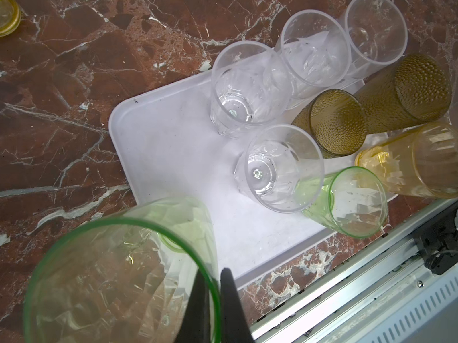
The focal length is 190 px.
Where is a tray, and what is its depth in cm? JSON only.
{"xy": [177, 159], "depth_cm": 26.5}
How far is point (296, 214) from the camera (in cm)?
28.3
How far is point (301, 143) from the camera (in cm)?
21.2
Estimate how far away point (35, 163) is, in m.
0.241
